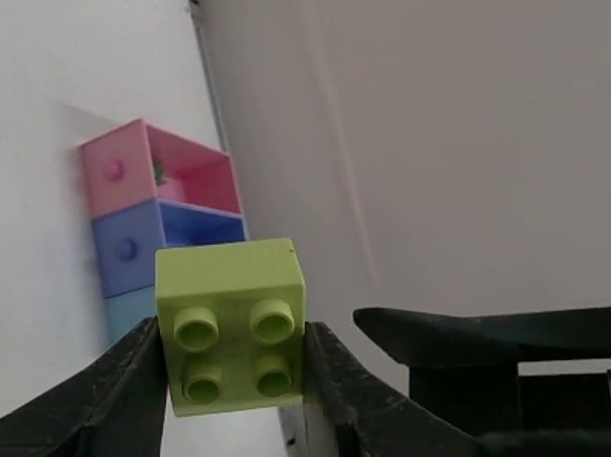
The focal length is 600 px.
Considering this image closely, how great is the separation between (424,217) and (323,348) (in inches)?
28.07

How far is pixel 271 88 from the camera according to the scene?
90.0cm

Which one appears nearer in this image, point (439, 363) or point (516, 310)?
point (439, 363)

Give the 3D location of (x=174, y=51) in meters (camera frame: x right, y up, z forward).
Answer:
(-0.170, 0.228, 0.782)

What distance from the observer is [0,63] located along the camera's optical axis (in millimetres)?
493

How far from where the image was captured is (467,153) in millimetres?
801

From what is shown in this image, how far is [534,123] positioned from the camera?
2.543 ft

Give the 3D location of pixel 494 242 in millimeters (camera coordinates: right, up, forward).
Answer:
(238, -19, 783)

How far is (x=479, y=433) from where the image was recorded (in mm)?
267

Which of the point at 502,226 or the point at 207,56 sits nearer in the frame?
the point at 502,226

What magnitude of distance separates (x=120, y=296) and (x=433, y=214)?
0.45 m

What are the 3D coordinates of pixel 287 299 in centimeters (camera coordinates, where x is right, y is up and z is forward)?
(-0.4, -1.6, 13.2)

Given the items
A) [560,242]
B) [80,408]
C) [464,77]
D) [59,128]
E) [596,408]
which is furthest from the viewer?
[464,77]

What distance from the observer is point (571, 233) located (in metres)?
0.75

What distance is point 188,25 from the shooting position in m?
0.84

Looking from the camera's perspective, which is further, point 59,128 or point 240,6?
point 240,6

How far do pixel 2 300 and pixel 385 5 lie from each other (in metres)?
0.64

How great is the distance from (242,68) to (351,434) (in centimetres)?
89.0

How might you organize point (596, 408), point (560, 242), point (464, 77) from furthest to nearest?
point (464, 77), point (560, 242), point (596, 408)

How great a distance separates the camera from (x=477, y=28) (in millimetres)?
805

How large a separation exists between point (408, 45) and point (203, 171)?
13.44 inches

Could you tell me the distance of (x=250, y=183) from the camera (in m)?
0.90

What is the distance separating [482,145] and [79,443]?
0.78 m
